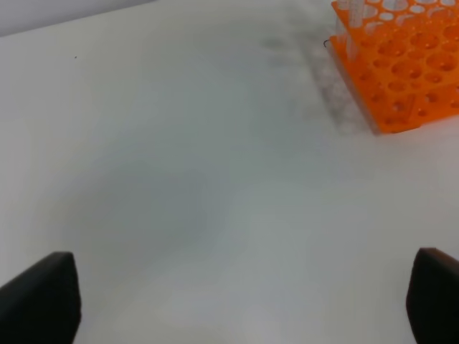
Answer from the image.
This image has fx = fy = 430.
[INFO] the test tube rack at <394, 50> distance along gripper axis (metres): 0.345
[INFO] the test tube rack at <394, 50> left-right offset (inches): right: 6.2
